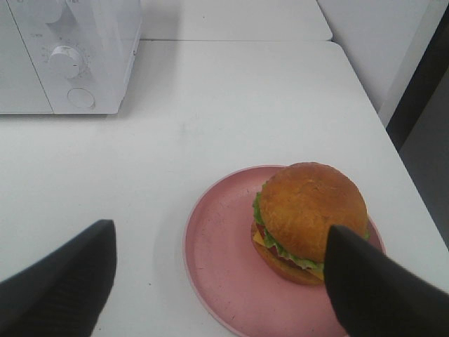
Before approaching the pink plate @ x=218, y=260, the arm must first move 0.002 metres left and 0.164 metres down.
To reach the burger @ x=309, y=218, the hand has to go right.
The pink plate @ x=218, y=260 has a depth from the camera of 0.373 metres.
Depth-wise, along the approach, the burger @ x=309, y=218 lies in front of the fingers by 0.165 metres.
